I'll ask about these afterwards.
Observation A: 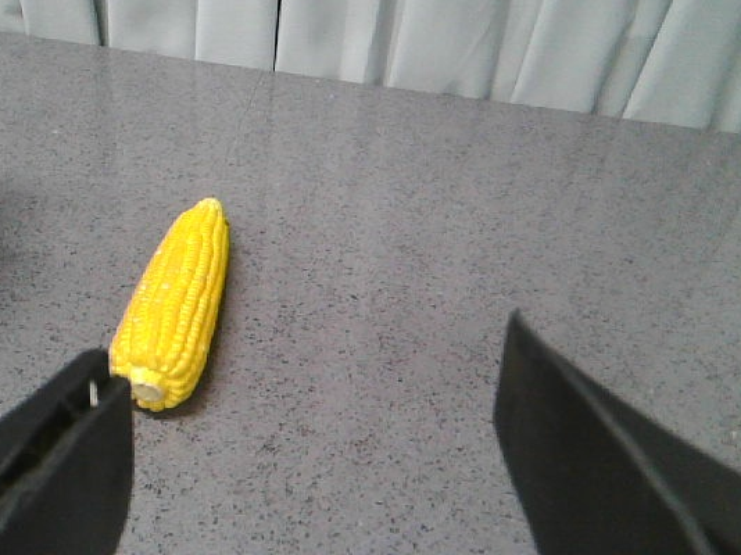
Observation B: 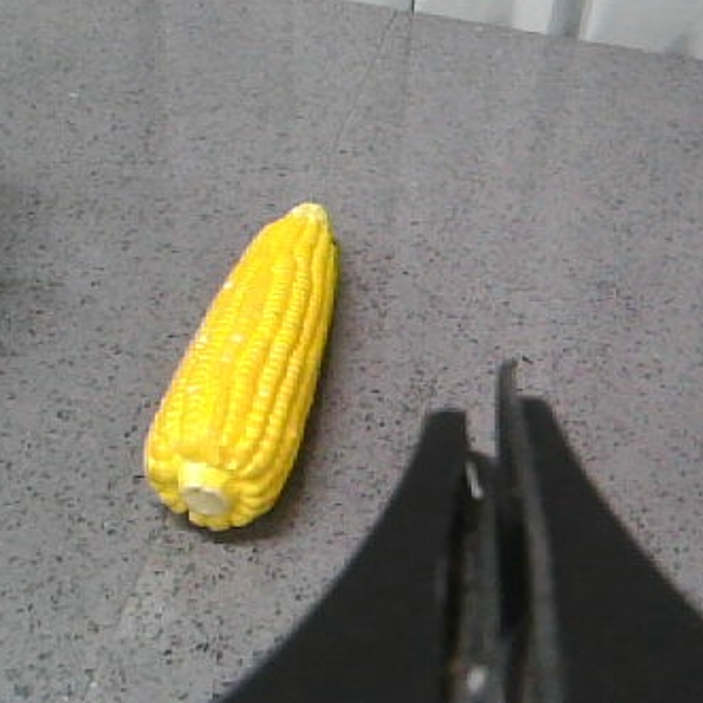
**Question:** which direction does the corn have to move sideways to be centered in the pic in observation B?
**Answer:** right

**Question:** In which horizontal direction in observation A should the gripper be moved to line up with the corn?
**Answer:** left

